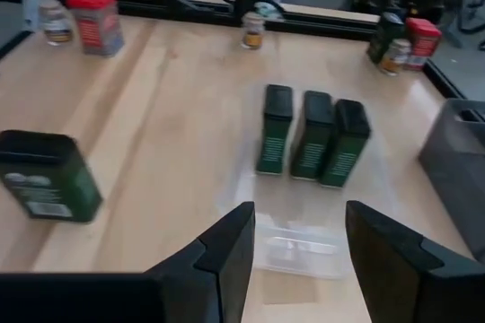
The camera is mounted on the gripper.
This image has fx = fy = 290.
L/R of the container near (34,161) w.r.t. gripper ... left
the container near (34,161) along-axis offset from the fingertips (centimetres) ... 10
